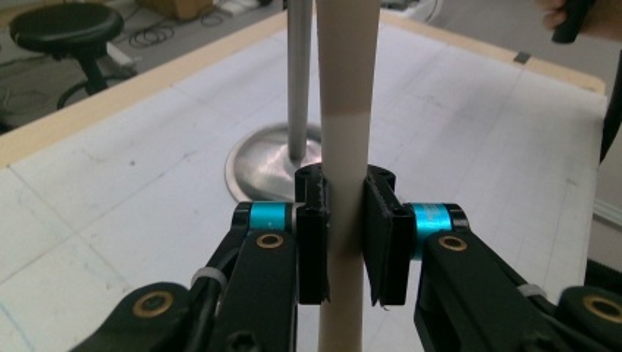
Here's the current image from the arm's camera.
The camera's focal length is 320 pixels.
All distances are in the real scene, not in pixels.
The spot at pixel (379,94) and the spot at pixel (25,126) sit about 45.6 cm from each other.
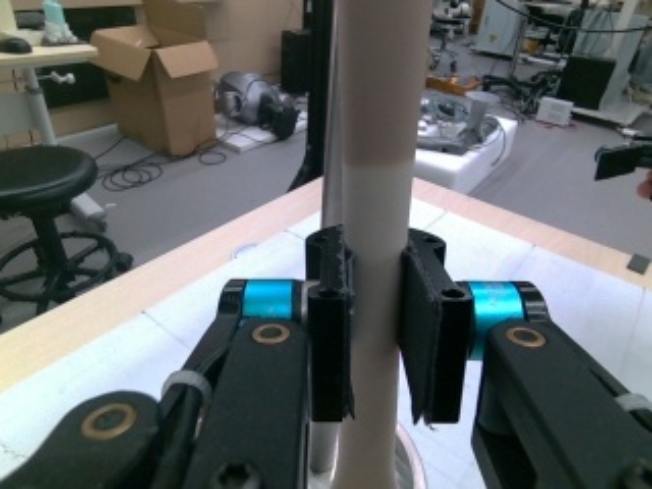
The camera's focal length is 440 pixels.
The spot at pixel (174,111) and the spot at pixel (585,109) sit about 296.9 cm from each other.
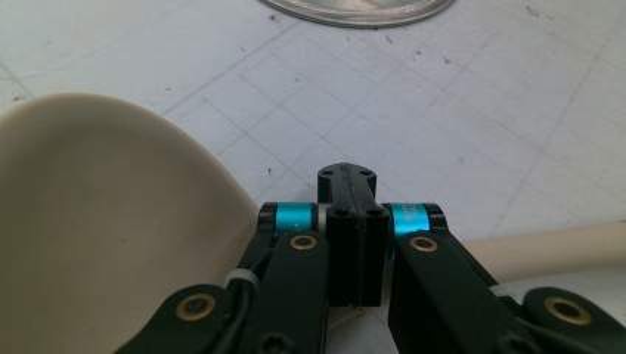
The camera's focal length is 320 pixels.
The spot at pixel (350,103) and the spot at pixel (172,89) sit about 7.4 cm from each other.
